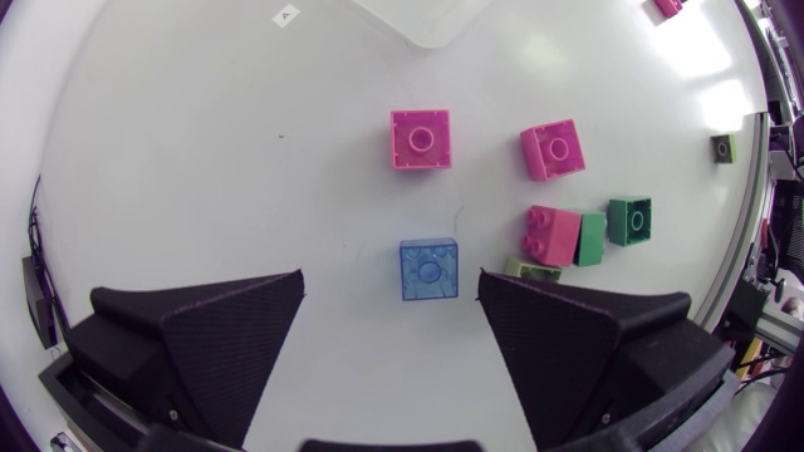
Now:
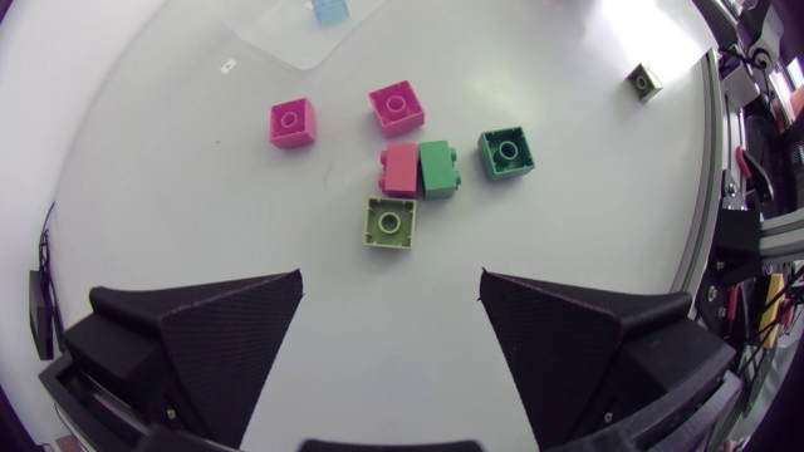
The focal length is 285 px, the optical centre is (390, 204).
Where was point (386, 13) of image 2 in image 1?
out of view
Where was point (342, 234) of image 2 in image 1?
[469, 286]
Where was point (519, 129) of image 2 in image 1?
[649, 201]
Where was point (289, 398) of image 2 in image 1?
[380, 425]
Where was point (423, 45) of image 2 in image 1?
[569, 57]
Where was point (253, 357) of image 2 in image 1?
on the gripper
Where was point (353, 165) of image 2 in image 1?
[491, 206]
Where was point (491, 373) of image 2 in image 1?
hidden
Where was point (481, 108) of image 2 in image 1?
[616, 157]
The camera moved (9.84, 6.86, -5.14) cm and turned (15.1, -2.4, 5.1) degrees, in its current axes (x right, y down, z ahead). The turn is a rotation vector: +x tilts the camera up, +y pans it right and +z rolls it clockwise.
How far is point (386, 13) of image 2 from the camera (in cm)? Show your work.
Same point in image 1: out of view, so can't triangulate
Depth by eye ≈ 23.8 cm
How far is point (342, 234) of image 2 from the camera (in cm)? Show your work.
Same point in image 1: (469, 286)
Lens distortion: small
Without the rotation = (469, 286) rotated by (-15.1, 2.4, -5.1) degrees = (504, 369)
Parallax in x = 504 − 342 = 162 px
Pixels from centre = 504 − 390 = 114 px
Depth = (focal length × move right − pixels from centre × move ahead) / parallax = (285 × 9.84 − 114 × (-5.14)) / 162 = (2804.4 − (-585.96)) / 162 = 3390.36 / 162 = 20.9 cm
